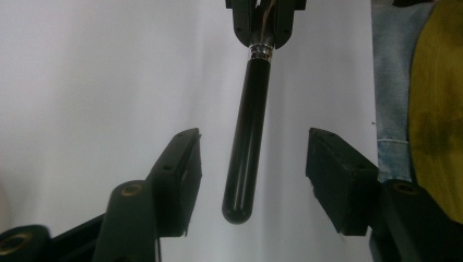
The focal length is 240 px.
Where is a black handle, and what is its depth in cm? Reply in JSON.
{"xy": [240, 188], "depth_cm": 7.5}
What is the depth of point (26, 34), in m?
0.208
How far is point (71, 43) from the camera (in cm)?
20.5
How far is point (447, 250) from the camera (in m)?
0.049
